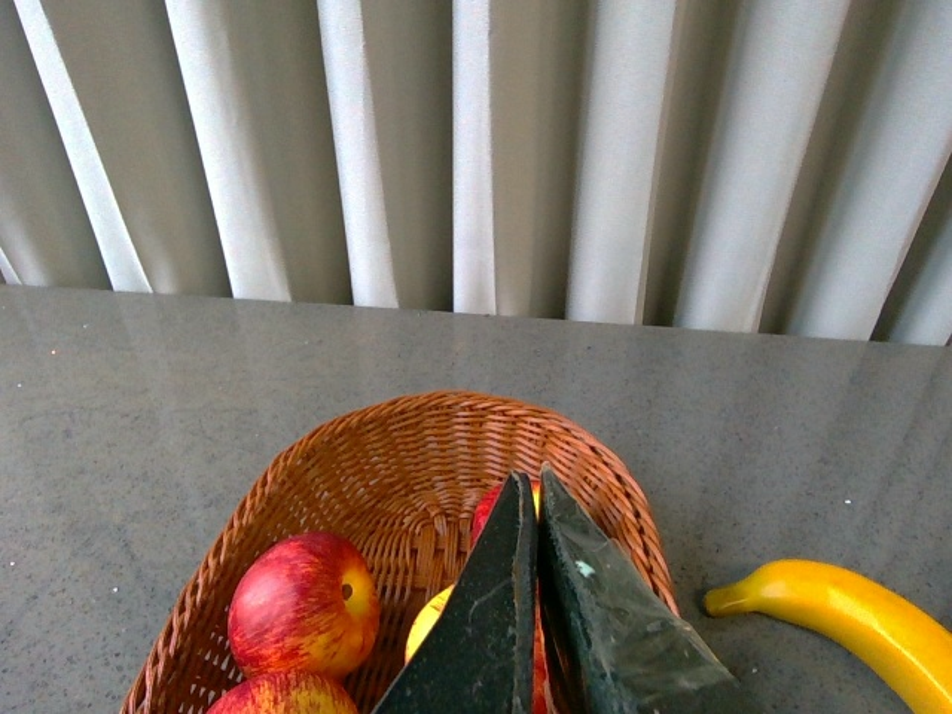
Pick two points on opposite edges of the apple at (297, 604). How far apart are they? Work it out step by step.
Real size ≈ 6.9 cm
Opposite edges: (231, 604), (378, 604)
Apparent size = 378 - 231 = 147 px
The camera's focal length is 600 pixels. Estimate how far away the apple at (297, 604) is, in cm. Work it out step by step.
Distance from the camera = focal length * real size / apparent size = 600 * 6.9 / 147 = 28.2 cm
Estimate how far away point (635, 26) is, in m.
0.49
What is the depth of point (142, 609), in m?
0.35
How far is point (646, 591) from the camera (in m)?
0.07
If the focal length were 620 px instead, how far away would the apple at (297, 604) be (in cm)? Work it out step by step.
Distance from the camera = focal length * real size / apparent size = 620 * 6.9 / 147 = 29.1 cm
